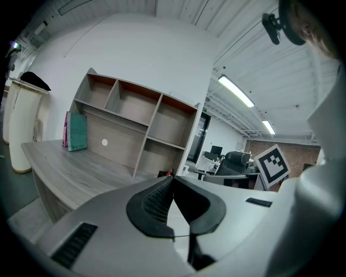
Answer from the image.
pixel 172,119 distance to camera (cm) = 61
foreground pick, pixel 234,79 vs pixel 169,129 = pixel 169,129
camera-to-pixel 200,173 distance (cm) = 124
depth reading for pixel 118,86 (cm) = 44
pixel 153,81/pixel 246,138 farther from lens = pixel 246,138
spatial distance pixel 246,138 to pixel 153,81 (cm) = 535
